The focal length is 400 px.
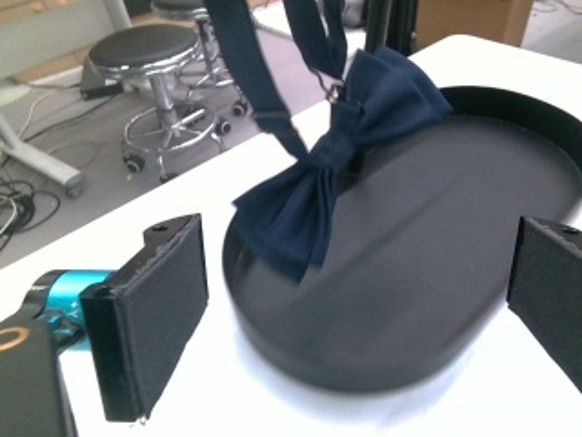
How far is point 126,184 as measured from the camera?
1403 mm

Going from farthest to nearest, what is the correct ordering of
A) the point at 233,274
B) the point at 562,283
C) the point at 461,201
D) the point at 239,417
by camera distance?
1. the point at 461,201
2. the point at 233,274
3. the point at 239,417
4. the point at 562,283

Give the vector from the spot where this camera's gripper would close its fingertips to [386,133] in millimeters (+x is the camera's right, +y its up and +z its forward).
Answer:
(34, 53, 95)

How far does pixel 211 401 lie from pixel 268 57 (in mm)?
2117

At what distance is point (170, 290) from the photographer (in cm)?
8.2

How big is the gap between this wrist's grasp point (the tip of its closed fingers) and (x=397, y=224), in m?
0.168

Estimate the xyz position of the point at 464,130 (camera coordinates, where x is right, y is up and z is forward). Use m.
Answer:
(0.157, 0.080, 0.345)

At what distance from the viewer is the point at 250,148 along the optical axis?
14.91 inches

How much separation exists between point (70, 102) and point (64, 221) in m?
0.866

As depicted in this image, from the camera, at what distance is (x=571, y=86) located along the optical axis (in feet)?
1.326

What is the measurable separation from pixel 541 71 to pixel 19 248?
4.521 ft

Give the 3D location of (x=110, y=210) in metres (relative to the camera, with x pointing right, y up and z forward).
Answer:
(-0.581, 0.027, 1.315)

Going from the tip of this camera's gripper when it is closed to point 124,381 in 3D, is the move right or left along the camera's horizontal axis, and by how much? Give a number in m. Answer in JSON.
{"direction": "left", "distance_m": 0.045}

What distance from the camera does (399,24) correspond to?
122.4 centimetres

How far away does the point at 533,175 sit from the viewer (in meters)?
0.290

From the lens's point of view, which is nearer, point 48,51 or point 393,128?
point 393,128

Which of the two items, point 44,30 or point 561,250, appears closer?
point 561,250

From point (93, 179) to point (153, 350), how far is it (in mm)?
1532

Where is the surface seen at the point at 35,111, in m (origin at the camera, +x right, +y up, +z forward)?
(-1.150, 0.482, 1.857)

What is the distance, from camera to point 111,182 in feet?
4.646

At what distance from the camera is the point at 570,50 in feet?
6.243

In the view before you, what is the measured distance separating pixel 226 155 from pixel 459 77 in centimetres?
29.0

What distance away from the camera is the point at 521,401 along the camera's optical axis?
0.593ft

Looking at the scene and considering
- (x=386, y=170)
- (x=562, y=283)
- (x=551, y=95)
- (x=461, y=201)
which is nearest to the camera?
(x=562, y=283)

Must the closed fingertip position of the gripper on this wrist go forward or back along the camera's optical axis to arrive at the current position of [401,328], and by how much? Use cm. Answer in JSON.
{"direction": "forward", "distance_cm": 10.1}

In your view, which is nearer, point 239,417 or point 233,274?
point 239,417

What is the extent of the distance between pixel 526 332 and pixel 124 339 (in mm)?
212
